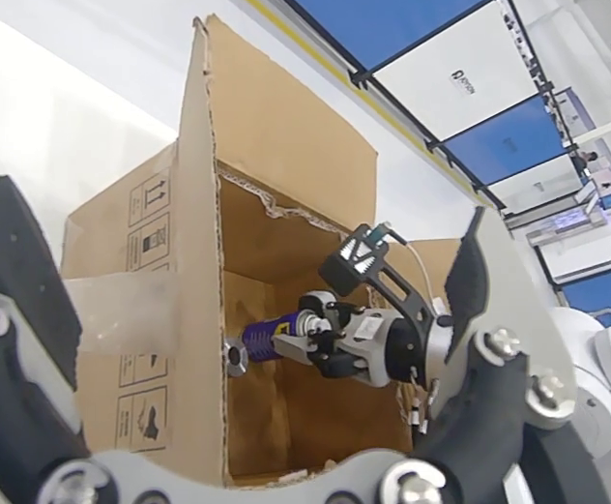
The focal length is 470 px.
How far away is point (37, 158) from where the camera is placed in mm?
410

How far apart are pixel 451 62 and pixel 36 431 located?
3.519 metres

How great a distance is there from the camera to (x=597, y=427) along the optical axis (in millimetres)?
337

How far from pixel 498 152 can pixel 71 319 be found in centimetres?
452.5

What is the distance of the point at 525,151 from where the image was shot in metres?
4.202

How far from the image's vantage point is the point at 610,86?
509.5cm

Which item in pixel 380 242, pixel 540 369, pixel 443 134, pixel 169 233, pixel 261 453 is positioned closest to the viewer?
pixel 540 369

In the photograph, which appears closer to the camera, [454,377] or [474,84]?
[454,377]

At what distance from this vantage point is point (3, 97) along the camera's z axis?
15.63 inches

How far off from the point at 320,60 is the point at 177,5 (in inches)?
46.38

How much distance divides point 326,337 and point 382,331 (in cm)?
5.3

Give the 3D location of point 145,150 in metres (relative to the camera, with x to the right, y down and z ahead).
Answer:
(-0.190, -0.120, 0.527)

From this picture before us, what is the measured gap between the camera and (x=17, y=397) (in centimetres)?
7.0

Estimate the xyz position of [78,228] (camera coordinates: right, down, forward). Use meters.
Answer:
(-0.198, -0.019, 0.385)

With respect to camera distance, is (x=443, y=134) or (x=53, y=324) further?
(x=443, y=134)

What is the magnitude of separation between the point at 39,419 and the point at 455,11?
127.39 inches

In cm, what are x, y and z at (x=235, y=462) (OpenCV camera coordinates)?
(-7.1, 21.3, 48.9)

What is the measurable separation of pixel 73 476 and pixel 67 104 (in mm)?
490

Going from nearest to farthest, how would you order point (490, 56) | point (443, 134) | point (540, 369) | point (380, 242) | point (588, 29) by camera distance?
point (540, 369)
point (380, 242)
point (490, 56)
point (443, 134)
point (588, 29)

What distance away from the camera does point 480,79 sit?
3.330 metres

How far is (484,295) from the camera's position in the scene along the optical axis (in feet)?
0.334

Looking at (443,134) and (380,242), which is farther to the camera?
(443,134)

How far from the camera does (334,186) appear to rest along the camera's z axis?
505mm
